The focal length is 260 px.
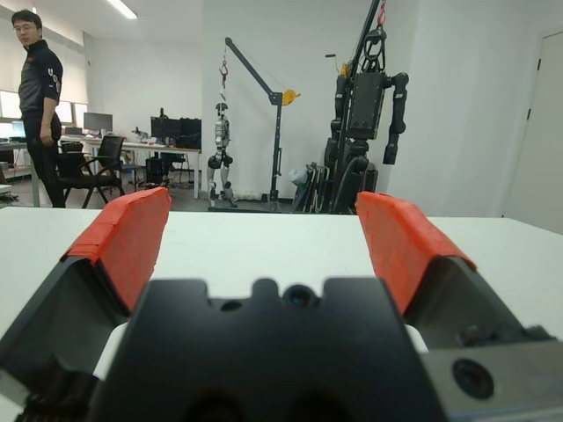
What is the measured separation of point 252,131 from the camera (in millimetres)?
3035

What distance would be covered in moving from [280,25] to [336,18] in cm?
58.0

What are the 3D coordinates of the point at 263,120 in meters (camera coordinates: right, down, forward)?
(-0.015, -1.139, 2.999)

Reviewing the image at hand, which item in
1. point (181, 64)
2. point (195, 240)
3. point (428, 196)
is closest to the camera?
point (195, 240)

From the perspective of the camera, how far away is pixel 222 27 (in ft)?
9.043

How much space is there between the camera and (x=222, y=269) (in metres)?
0.379

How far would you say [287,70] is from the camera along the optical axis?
112.30 inches

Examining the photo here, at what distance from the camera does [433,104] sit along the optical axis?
2.297 metres

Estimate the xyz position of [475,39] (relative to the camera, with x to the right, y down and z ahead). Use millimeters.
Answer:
(1750, -1515, 2135)

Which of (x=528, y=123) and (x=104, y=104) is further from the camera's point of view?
(x=104, y=104)

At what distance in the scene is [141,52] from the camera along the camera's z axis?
3.966 metres

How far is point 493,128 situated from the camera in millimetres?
2316

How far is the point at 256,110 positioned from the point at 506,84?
7.549 ft

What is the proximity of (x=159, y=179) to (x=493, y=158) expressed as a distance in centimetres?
384.1

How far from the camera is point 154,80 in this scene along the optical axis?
4.074m

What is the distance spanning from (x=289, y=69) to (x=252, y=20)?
607 mm

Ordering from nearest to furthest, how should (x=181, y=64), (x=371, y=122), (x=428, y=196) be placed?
(x=371, y=122) < (x=428, y=196) < (x=181, y=64)

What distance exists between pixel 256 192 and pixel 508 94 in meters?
2.537

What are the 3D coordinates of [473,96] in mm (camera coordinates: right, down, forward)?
(1805, -1081, 2255)

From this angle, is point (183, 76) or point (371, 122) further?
point (183, 76)

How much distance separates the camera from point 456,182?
246.2 centimetres

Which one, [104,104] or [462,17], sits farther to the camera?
[104,104]

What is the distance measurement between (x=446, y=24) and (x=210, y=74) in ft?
7.290
